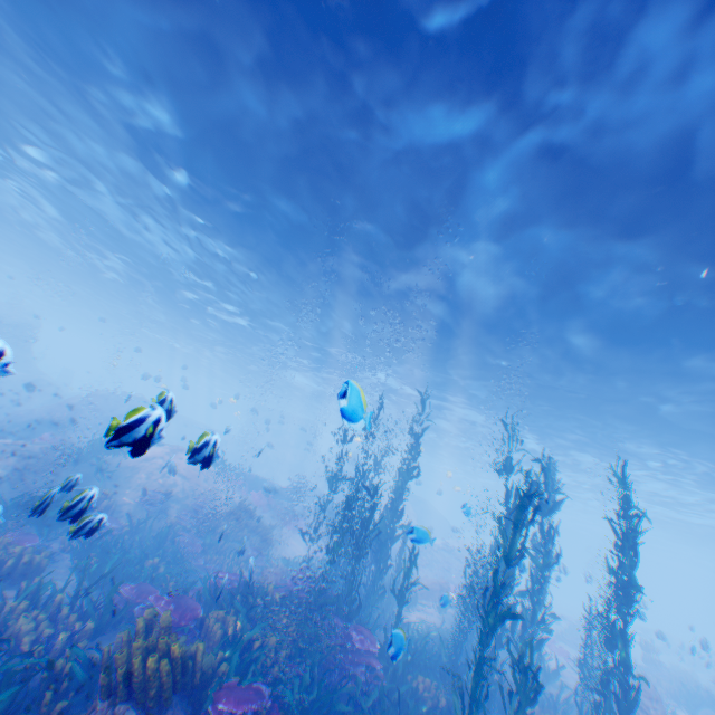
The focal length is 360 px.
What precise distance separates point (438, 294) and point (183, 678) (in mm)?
13128

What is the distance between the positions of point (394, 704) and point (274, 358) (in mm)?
26452

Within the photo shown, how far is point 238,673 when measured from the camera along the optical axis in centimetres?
653

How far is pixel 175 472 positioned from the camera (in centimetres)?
1429

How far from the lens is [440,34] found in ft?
22.1

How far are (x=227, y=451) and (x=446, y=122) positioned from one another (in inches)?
1545

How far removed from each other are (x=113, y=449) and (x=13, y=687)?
14.6 meters

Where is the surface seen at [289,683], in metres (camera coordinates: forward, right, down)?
(7.16, -1.35, 6.52)

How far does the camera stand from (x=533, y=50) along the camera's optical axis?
6512 millimetres

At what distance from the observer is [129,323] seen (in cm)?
3866

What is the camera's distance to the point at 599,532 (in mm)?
68312

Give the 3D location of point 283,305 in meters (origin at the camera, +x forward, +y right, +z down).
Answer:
(20.66, -4.29, -3.00)

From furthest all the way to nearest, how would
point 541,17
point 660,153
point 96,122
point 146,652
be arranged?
point 96,122, point 660,153, point 541,17, point 146,652

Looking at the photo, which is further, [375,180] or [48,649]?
[375,180]

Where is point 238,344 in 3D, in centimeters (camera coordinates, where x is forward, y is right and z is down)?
(3167, -1054, -114)

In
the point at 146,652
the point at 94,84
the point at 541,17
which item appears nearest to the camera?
the point at 146,652

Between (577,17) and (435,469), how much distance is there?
65.3 meters

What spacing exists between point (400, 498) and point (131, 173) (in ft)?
53.3

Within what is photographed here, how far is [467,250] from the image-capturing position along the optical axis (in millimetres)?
11695

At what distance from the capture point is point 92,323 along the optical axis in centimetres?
4594

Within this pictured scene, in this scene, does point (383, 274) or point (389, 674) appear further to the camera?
point (383, 274)

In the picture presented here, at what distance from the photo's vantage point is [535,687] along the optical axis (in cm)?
639

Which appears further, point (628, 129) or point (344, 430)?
point (344, 430)
